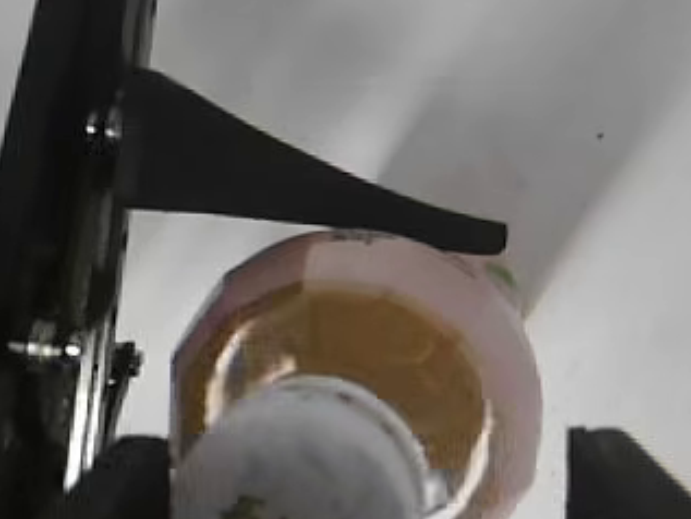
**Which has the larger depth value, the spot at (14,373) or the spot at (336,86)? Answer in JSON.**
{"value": "spot at (336,86)"}

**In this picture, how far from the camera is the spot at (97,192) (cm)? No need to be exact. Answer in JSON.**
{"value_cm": 19}

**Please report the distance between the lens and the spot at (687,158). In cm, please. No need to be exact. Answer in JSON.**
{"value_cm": 32}

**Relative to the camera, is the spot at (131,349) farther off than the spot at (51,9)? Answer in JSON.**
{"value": true}

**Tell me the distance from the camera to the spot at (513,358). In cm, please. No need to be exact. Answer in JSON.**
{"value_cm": 17}

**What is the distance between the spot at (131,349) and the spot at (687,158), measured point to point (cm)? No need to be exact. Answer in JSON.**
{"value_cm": 18}

